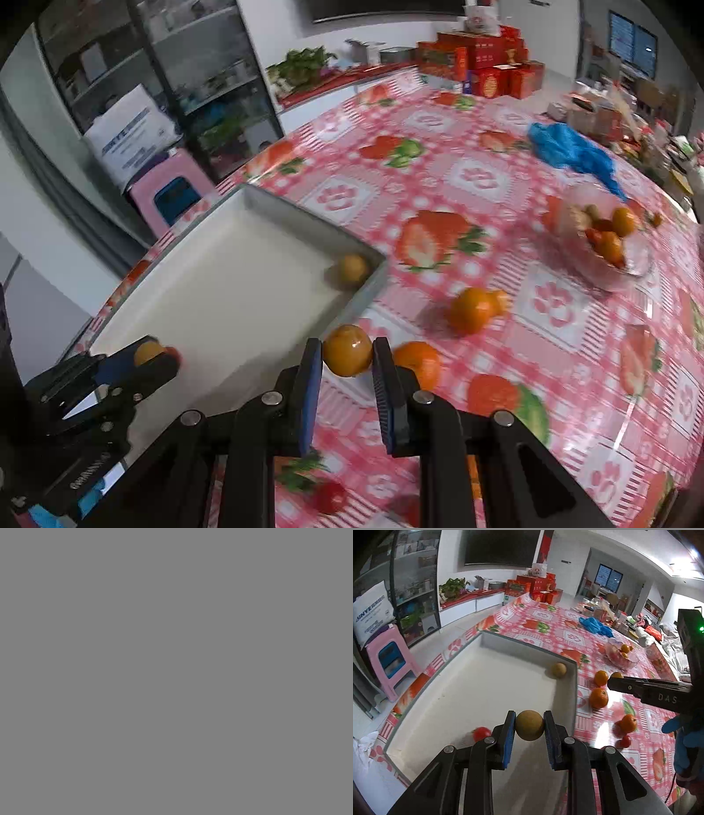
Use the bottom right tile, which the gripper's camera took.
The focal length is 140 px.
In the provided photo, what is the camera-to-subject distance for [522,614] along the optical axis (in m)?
0.449

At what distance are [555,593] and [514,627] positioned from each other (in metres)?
2.650

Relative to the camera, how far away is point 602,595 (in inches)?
154.94

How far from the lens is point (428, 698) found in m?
0.158

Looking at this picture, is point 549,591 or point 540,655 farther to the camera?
point 549,591

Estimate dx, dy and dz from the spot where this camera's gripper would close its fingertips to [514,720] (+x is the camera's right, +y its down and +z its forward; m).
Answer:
(-0.012, -0.003, -0.026)

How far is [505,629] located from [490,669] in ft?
0.552

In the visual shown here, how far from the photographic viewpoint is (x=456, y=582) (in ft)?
3.643

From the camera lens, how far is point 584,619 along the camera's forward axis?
1.809 feet

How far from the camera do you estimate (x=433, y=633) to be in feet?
3.616

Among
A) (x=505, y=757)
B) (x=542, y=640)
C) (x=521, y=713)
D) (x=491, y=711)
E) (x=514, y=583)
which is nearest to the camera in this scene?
(x=505, y=757)

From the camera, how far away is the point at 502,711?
18.9 cm

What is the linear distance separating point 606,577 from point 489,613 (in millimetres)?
6134

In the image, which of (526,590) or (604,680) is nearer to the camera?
(604,680)

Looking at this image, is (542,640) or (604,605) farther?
(604,605)

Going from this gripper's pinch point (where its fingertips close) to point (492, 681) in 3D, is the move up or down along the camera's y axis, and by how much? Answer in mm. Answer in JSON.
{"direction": "up", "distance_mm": 33}

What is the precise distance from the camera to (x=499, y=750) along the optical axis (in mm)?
71

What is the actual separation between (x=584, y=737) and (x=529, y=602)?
596mm

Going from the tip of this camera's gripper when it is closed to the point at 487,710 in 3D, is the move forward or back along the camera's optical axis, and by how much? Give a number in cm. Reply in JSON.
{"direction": "forward", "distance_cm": 5.4}

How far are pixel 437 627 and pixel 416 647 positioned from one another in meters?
0.321

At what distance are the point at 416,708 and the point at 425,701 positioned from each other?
0.020 metres

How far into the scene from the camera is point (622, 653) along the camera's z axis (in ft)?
1.148

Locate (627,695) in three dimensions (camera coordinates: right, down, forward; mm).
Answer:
(245, 39, 273)

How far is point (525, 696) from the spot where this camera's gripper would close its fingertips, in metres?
0.086

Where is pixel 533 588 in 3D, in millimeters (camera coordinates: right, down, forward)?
(61, -1474, 1816)

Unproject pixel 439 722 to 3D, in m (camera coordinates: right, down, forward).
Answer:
(-0.126, 0.059, 0.152)

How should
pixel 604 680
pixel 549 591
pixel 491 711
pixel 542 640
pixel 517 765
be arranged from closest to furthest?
pixel 517 765
pixel 491 711
pixel 604 680
pixel 542 640
pixel 549 591
